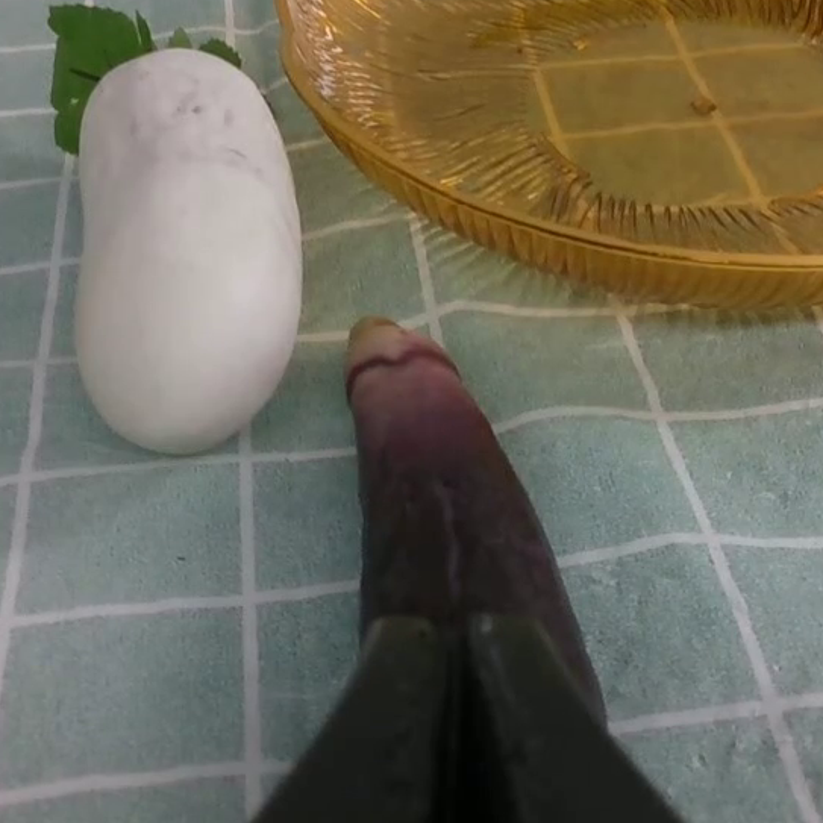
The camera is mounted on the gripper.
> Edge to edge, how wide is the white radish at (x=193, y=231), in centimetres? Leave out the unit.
4.5
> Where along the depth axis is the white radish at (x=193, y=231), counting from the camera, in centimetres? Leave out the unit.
27.4
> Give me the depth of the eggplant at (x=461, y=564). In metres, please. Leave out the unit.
0.229
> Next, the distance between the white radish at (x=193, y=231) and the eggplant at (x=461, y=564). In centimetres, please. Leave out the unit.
9.2
